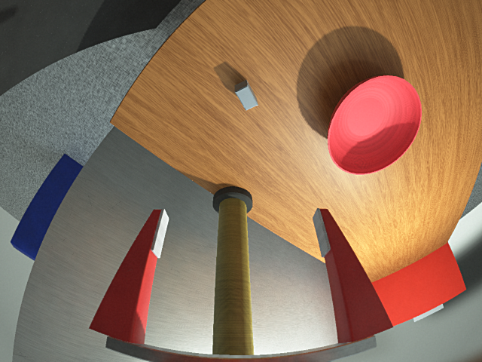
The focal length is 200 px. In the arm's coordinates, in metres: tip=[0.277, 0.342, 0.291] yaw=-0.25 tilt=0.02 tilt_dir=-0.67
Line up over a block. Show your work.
Block: at (245, 95)
Spot straight below the gripper: (237, 81)
Offset right in the image ≈ 0.011 m
Offset up in the image ≈ -0.011 m
Image right, in the arm's axes = (cos(yaw), sin(yaw)) = (cos(-0.25), sin(-0.25)) = (0.969, -0.247)
Image up, in the arm's axes = (-sin(yaw), cos(yaw)) = (0.247, 0.969)
Move = offset right × image right + offset up × image up = 0.011 × (0.969, -0.247) + (-0.011) × (0.247, 0.969) = (0.008, -0.013) m
Goal = tip + move = (0.277, 0.342) + (0.008, -0.013) = (0.285, 0.329) m
Length of the move = √(0.008² + (-0.013)²) = 0.015 m
Lined up before the move (within 0.02 m)? 0.015 < 0.02, so yes
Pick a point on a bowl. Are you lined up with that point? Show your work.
Bowl: at (373, 124)
Spot straight below the gripper: (237, 81)
Offset right in the image ≈ 0.255 m
Offset up in the image ≈ -0.058 m
Image right, in the arm's axes = (cos(yaw), sin(yaw)) = (cos(-0.25), sin(-0.25)) = (0.969, -0.247)
Image up, in the arm's axes = (-sin(yaw), cos(yaw)) = (0.247, 0.969)
Move = offset right × image right + offset up × image up = 0.255 × (0.969, -0.247) + (-0.058) × (0.247, 0.969) = (0.233, -0.119) m
Goal = tip + move = (0.277, 0.342) + (0.233, -0.119) = (0.510, 0.223) m
Length of the move = √(0.233² + (-0.119)²) = 0.262 m
Lined up (within 0.02 m)? 0.262 ≥ 0.02, so no
